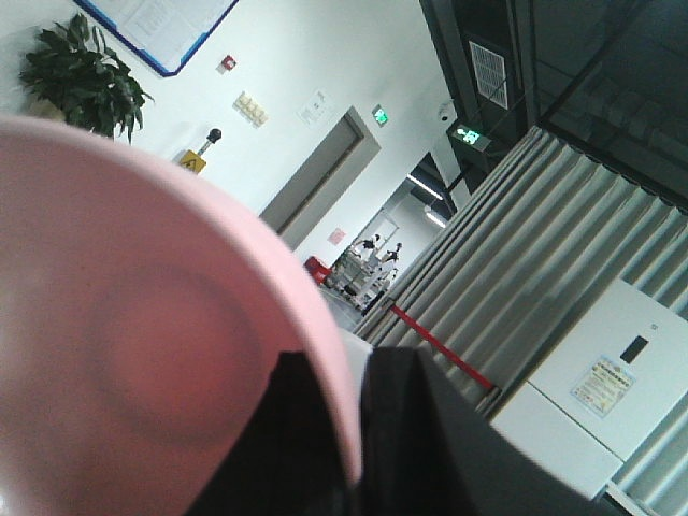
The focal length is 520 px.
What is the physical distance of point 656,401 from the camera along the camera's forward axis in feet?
8.447

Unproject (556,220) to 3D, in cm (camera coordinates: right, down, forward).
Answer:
(143.1, -17.8, 363.9)

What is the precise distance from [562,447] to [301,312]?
2959 millimetres

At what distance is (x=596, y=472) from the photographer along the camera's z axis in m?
2.572

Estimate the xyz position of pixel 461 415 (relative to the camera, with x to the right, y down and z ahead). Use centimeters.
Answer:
(1.9, 2.8, 8.7)

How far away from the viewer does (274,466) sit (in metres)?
0.083

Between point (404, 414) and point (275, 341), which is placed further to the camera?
point (275, 341)

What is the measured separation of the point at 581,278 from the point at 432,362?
12.223 feet

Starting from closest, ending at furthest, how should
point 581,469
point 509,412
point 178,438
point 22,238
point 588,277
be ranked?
point 22,238 < point 178,438 < point 581,469 < point 509,412 < point 588,277

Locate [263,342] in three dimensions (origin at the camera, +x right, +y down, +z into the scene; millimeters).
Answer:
(-23, 26, 145)

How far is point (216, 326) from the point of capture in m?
0.149

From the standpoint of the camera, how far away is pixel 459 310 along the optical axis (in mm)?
3696

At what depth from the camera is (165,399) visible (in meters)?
0.156

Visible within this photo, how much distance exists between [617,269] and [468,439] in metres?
3.785

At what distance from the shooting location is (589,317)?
9.160ft

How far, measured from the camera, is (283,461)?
0.084 metres

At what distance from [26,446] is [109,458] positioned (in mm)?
23

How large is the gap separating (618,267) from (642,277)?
15.3 cm

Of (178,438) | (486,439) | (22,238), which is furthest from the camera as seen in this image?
(178,438)

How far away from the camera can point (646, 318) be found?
105.98 inches

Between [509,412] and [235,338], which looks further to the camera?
[509,412]

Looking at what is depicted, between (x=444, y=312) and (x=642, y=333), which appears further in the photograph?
(x=444, y=312)

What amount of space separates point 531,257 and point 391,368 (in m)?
3.753
